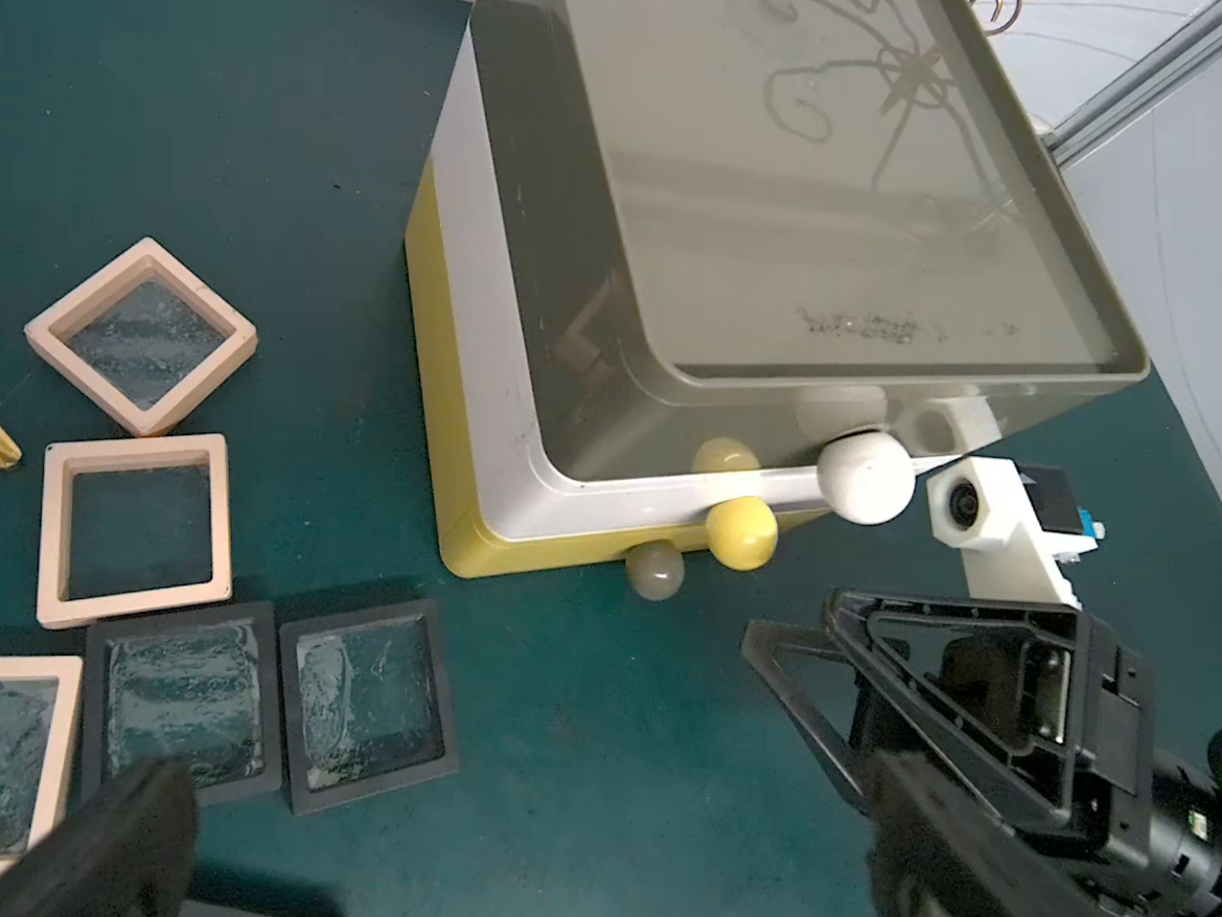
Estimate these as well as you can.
### Does the white ball knob at column 865, row 463 measure less than 1.5 cm from side to side?
No.

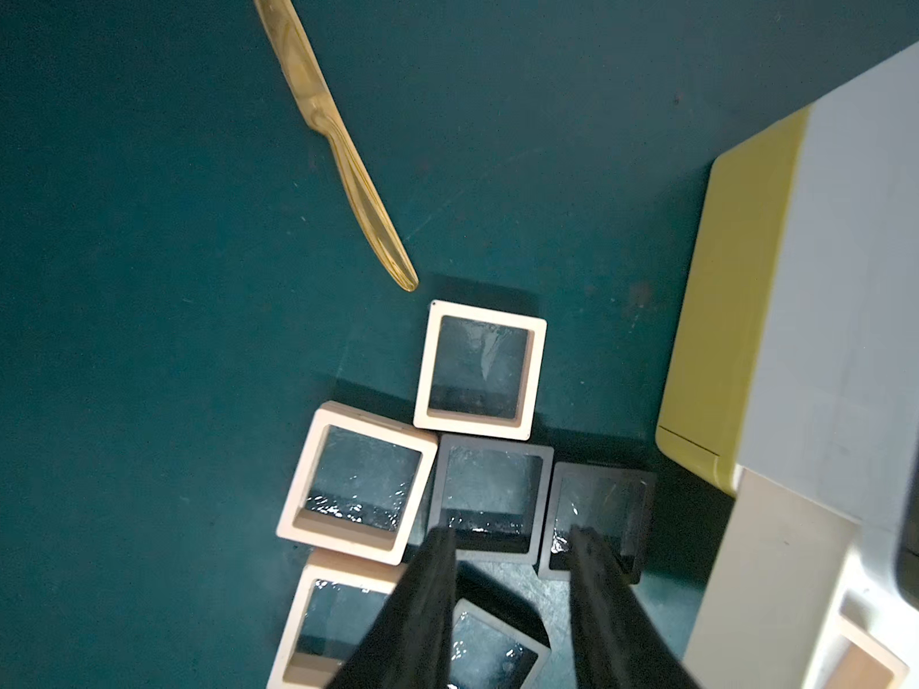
### Does the beige box at column 311, row 527 measure less than 3 cm from side to side?
No.

